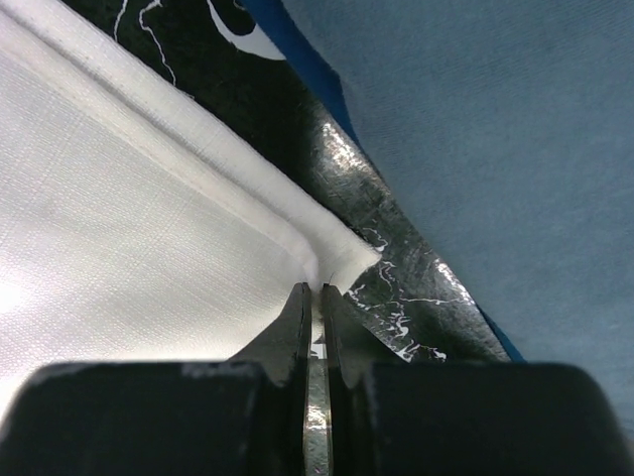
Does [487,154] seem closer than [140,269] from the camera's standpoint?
Yes

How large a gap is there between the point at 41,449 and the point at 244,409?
0.058 feet

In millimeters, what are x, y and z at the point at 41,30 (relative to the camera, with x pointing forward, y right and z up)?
(106, -74, 55)

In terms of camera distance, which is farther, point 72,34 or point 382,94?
point 72,34

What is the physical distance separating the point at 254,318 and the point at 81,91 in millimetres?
95

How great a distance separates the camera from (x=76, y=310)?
145mm

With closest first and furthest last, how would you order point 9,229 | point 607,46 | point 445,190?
point 607,46
point 445,190
point 9,229

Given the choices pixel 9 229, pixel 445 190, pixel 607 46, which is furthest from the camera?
pixel 9 229

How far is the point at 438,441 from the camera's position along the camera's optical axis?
30 mm

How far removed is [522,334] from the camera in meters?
0.137

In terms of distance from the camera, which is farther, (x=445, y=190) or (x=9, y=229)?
(x=9, y=229)

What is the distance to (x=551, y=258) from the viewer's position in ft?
0.388

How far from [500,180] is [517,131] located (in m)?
0.014

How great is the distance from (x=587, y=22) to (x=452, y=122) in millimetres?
31

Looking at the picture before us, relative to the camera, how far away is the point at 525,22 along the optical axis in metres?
0.078

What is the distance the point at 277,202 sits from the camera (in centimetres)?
13.9

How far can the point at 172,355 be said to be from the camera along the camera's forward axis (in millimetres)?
158

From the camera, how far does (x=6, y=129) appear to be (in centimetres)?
11.6

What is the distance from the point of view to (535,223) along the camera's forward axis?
0.111m

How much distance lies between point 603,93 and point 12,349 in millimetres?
203

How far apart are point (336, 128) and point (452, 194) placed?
0.046 metres

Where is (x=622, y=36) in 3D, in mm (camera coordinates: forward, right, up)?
(80, 62, 41)

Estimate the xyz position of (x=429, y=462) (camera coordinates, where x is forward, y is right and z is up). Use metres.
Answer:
(0.031, 0.009, -0.018)
